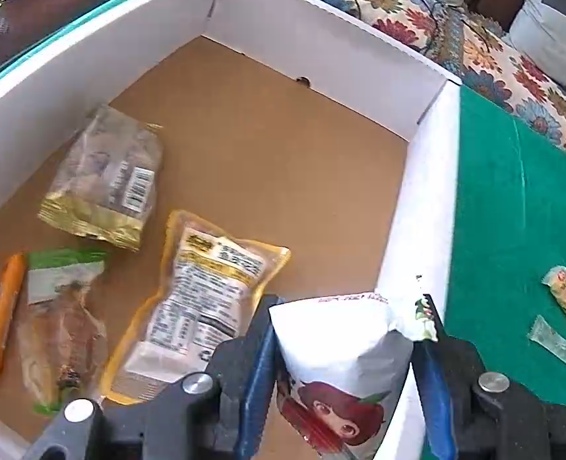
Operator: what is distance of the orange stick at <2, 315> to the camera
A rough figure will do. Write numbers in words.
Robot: Twenty-two centimetres.
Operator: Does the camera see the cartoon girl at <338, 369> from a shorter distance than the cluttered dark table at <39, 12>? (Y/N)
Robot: Y.
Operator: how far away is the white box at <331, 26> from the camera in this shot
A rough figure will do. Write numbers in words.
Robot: Forty centimetres.
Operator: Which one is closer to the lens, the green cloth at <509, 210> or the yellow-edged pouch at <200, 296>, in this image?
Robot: The yellow-edged pouch.
